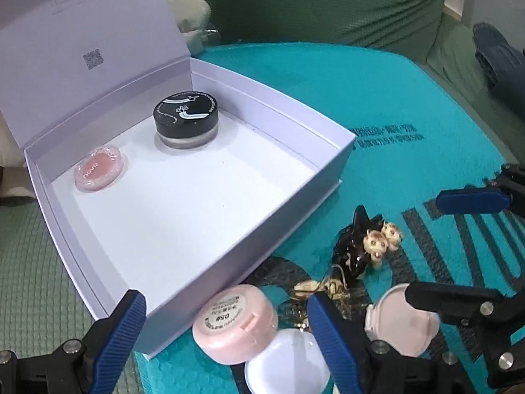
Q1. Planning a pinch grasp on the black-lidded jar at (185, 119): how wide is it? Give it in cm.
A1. 6.4

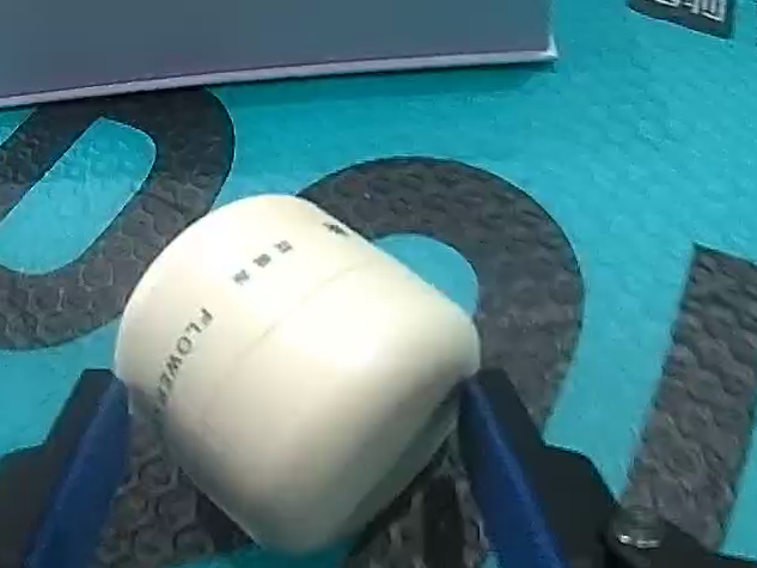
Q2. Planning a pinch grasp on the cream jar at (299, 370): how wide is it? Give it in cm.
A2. 5.7

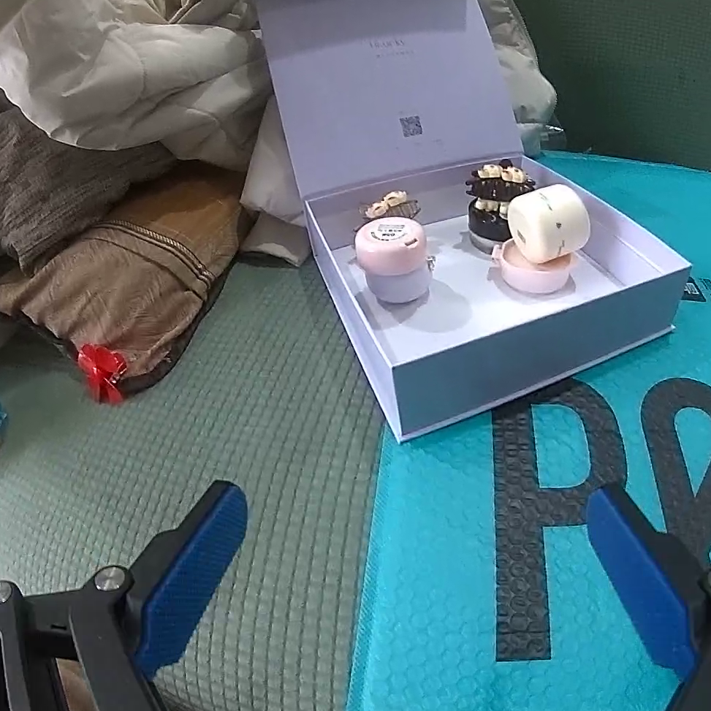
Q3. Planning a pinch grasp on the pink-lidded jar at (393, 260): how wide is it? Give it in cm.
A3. 4.8

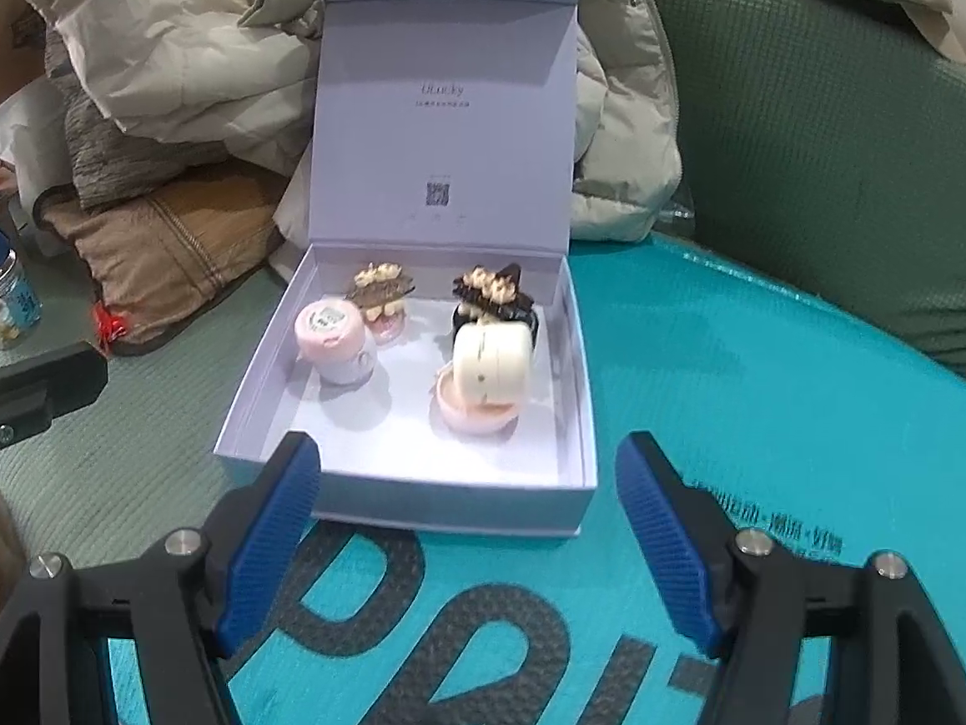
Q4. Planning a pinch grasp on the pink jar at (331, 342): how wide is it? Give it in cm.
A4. 5.3

